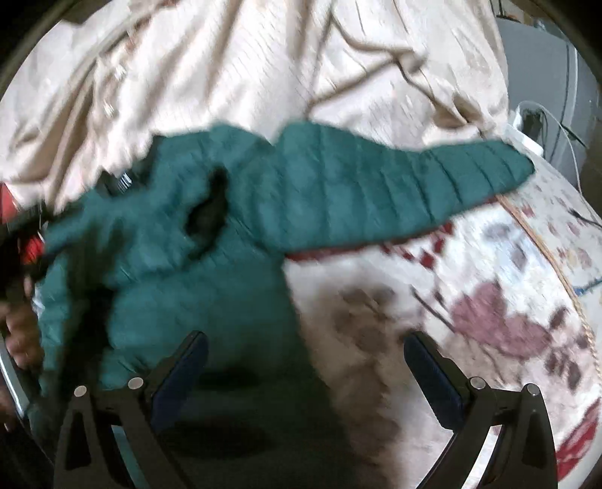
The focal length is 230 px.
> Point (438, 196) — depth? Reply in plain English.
It's 9.8 inches away.
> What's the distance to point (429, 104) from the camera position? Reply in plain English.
I'd say 11.3 inches.
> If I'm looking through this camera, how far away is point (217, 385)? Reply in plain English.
Point (217, 385) sits about 5.6 inches away.
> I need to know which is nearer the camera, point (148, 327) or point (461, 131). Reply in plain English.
Point (148, 327) is the nearer one.
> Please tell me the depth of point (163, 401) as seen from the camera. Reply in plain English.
2.4 inches or so.
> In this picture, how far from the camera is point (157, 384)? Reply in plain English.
I'd say 2.5 inches.
